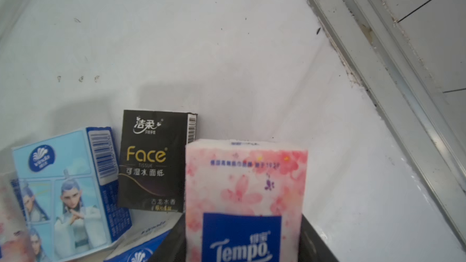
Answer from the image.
Would it be correct to say the pink flowered packet @ 243,181 sits farther from the lens than the black packet @ 154,158? Answer: No.
If the lens is focused on the black packet @ 154,158, should I tell the photographer to turn the focus nearer or farther to sharpen the pink flowered packet @ 243,181? Answer: Nearer.
In the camera's view, should the gripper head left or right to get from the pink flowered packet @ 243,181 to the black packet @ 154,158? Answer: Left.
From the viewpoint of someone looking back toward the camera, is the black packet @ 154,158 right of the pink flowered packet @ 243,181? Answer: Yes.
